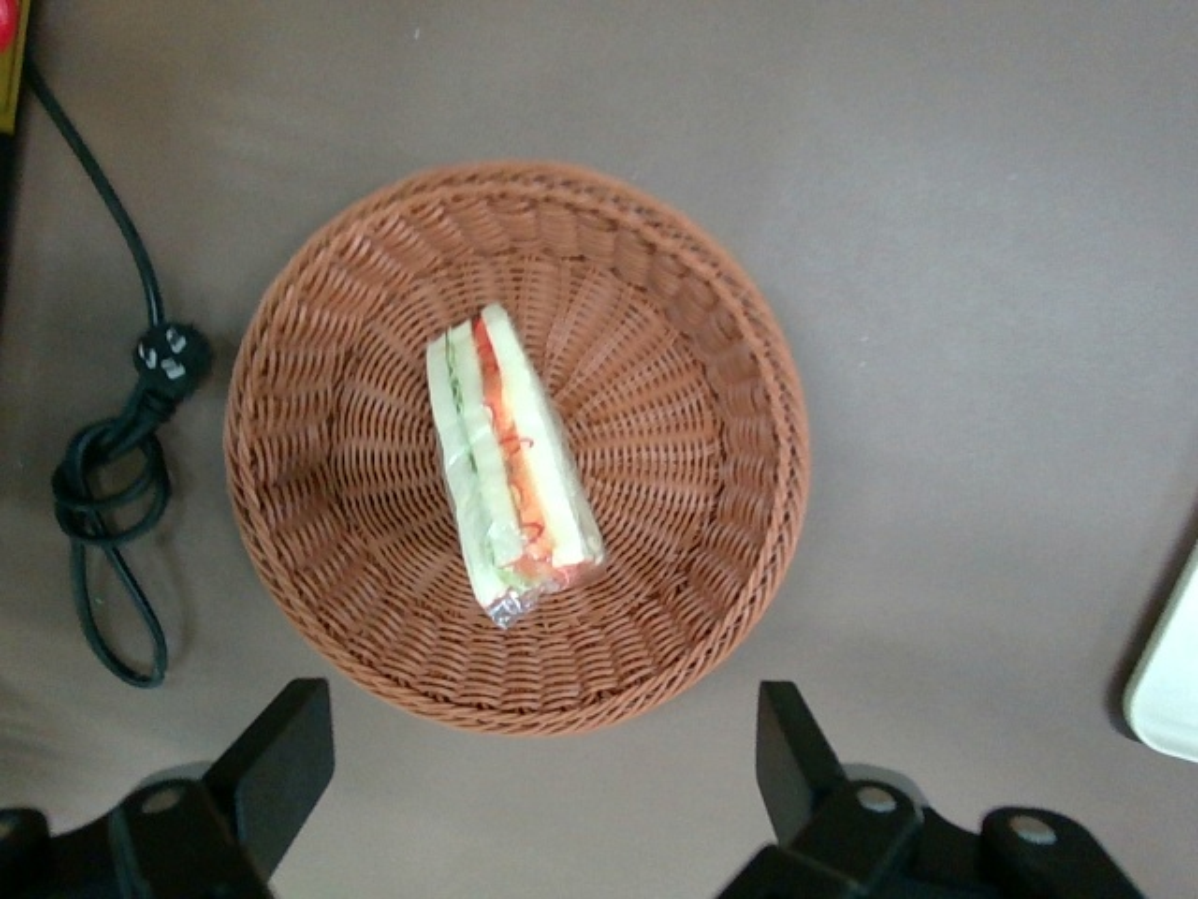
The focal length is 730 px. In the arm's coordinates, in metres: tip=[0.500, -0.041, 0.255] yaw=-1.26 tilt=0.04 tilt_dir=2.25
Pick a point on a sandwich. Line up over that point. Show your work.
Sandwich: pixel (510, 467)
Spot straight below the gripper: (587, 517)
Gap right in the picture ~ -0.033 m
Gap up in the picture ~ 0.021 m
Picture right, in the arm's axes = (cos(yaw), sin(yaw)) = (cos(-1.26), sin(-1.26)) = (0.306, -0.952)
Picture up, in the arm's axes = (-sin(yaw), cos(yaw)) = (0.952, 0.306)
Move = gap right * picture right + gap up * picture up = -0.033 * (0.306, -0.952) + 0.021 * (0.952, 0.306) = (0.010, 0.038) m
Goal = tip + move = (0.500, -0.041) + (0.010, 0.038) = (0.510, -0.003) m
Length of the move = sqrt(0.010**2 + 0.038**2) = 0.039 m
Lined up before moving (within 0.02 m)? 0.039 >= 0.02, so no
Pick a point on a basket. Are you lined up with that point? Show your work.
Basket: pixel (693, 562)
Spot straight below the gripper: (587, 517)
Gap right in the picture ~ 0.053 m
Gap up in the picture ~ -0.051 m
Picture right, in the arm's axes = (cos(yaw), sin(yaw)) = (cos(-1.26), sin(-1.26)) = (0.306, -0.952)
Picture up, in the arm's axes = (-sin(yaw), cos(yaw)) = (0.952, 0.306)
Move = gap right * picture right + gap up * picture up = 0.053 * (0.306, -0.952) + (-0.051) * (0.952, 0.306) = (-0.032, -0.066) m
Goal = tip + move = (0.500, -0.041) + (-0.032, -0.066) = (0.468, -0.107) m
Length of the move = sqrt((-0.032)**2 + (-0.066)**2) = 0.073 m
Lined up (within 0.02 m)? 0.073 >= 0.02, so no
